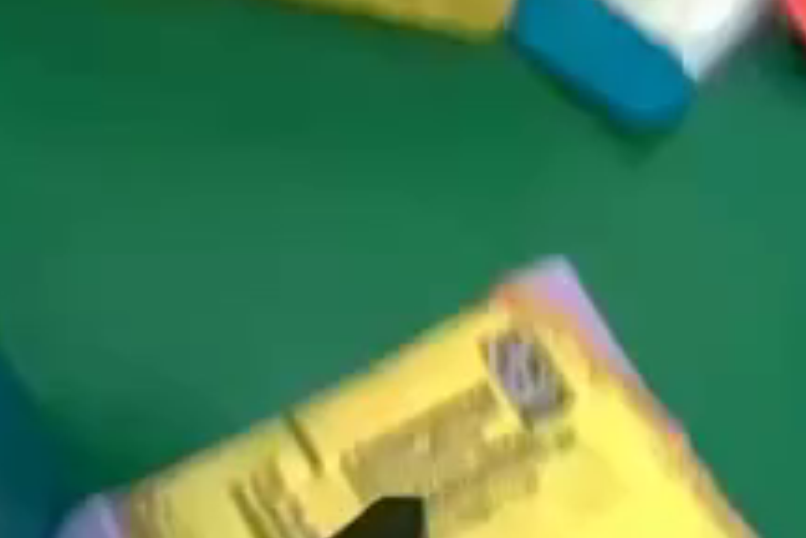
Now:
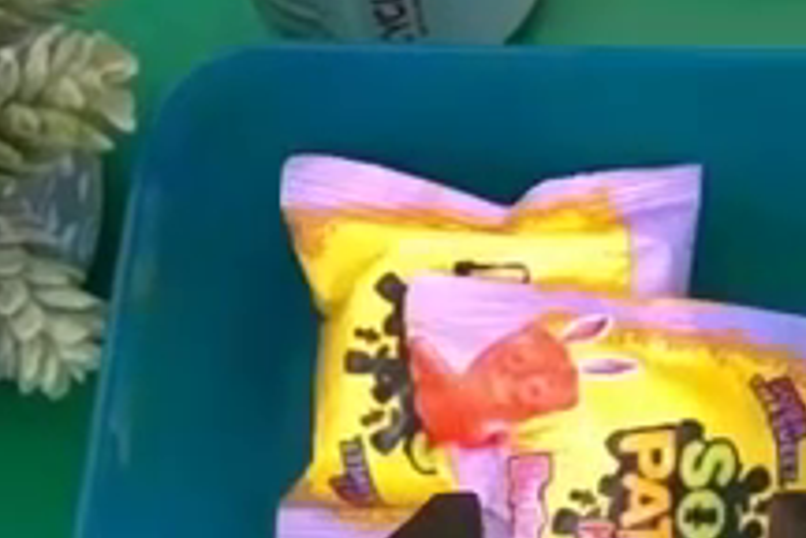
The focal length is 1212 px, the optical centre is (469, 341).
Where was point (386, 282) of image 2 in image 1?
out of view
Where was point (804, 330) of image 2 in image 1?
out of view
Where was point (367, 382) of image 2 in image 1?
out of view
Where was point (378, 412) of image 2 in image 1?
out of view
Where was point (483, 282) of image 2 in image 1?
out of view
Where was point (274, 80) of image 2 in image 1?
out of view
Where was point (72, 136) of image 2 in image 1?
out of view
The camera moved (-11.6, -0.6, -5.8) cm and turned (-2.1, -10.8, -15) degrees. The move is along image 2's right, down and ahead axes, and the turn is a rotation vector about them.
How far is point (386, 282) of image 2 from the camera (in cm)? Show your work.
In image 1: out of view, so can't triangulate
Depth by eye: about 20.8 cm
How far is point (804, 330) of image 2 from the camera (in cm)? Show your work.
In image 1: out of view, so can't triangulate
Depth by eye: about 21.4 cm
